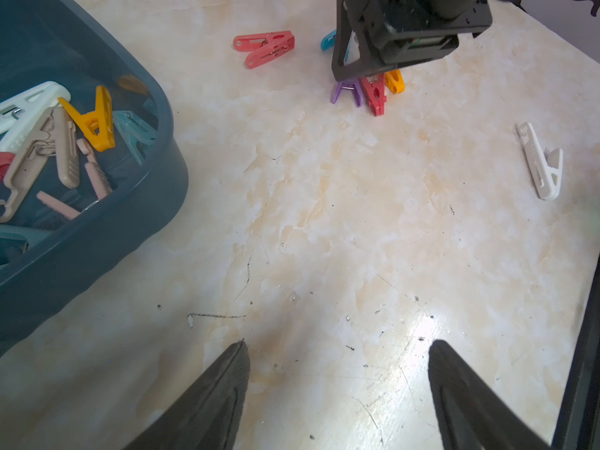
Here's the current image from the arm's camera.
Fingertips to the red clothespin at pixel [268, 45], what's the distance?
approx 25.0 centimetres

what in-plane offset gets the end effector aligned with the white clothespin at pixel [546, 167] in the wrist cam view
Move 20.7 centimetres right and 1.8 centimetres up.

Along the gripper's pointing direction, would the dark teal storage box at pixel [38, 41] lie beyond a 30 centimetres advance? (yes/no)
No.

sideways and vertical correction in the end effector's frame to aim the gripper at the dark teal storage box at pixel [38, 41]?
The gripper should go 19.9 centimetres left and 11.0 centimetres up.

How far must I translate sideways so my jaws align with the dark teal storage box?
Roughly 19.9 centimetres left.

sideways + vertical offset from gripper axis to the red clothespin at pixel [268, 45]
To center the red clothespin at pixel [268, 45] on the tool axis, the gripper moves 6.0 centimetres left and 11.5 centimetres up.

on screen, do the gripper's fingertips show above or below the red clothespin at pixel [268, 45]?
The gripper's fingertips appear below the red clothespin at pixel [268, 45] in the image.

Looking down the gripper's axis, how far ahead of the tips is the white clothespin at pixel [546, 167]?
It's 17.5 centimetres.

